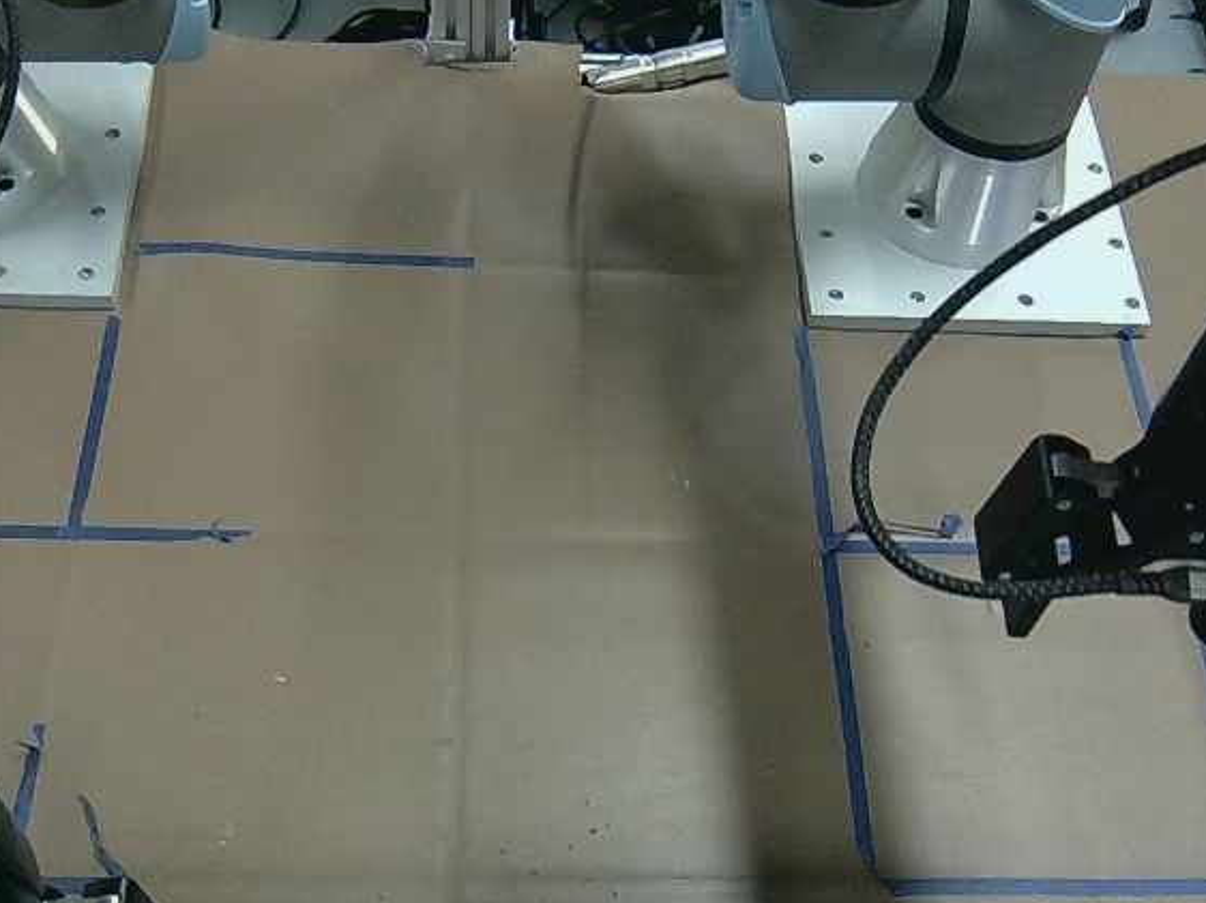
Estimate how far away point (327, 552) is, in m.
0.964
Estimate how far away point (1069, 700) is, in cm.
94.1
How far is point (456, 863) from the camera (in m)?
0.860
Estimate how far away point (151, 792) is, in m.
0.876
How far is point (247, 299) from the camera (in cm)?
106.1
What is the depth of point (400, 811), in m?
0.875
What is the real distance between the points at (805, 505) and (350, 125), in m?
0.480
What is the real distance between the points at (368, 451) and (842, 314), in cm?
35.7
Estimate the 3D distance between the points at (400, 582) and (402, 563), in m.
0.013
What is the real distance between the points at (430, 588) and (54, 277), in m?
0.367
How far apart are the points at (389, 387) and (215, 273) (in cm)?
16.7
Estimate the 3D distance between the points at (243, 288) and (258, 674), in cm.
31.6
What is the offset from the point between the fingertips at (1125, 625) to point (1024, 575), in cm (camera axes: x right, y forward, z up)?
-5.4, -4.4, 1.7
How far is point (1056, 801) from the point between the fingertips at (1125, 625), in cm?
32.3
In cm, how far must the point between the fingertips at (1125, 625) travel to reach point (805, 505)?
41.3
